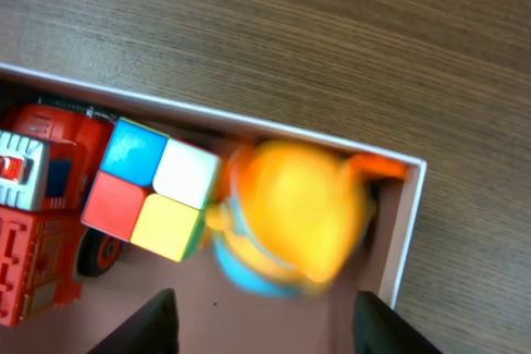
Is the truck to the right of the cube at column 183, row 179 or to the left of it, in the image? left
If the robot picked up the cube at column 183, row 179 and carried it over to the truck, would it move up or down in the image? down
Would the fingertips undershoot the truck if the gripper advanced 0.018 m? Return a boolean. true
